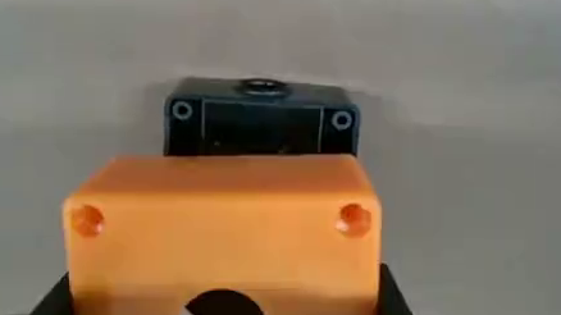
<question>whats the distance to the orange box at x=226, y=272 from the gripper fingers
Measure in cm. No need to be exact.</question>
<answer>4 cm.</answer>
